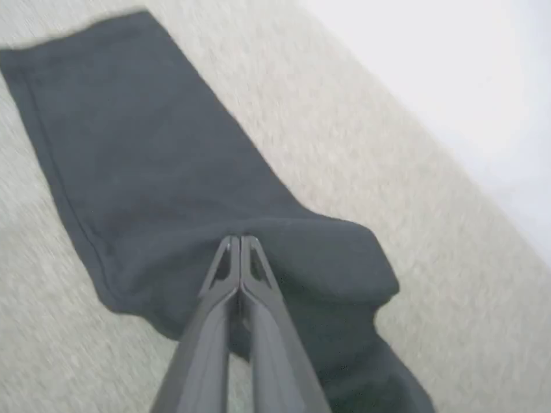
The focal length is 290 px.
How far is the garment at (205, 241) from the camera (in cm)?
14.5
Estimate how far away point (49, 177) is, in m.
0.140
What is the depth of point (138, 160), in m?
0.147
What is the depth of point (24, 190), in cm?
13.7
